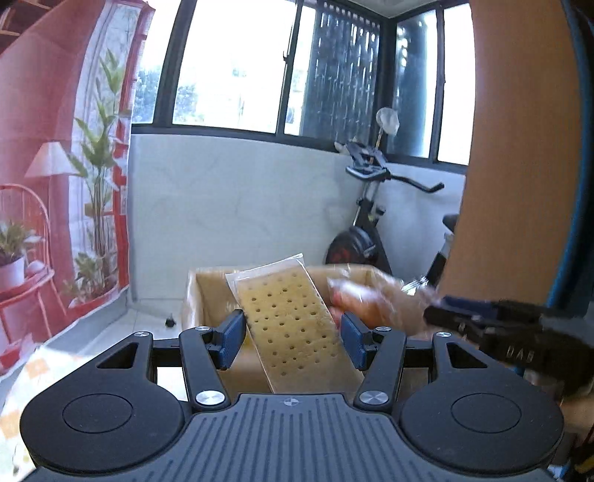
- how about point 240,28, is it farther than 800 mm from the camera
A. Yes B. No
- A
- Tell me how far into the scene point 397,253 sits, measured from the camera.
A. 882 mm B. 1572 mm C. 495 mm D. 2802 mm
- B
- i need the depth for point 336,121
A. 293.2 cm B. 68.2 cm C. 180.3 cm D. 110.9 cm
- C
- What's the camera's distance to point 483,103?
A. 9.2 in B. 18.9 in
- B
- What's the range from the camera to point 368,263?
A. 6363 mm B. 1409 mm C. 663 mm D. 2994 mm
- B
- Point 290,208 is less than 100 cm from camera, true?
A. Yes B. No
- B
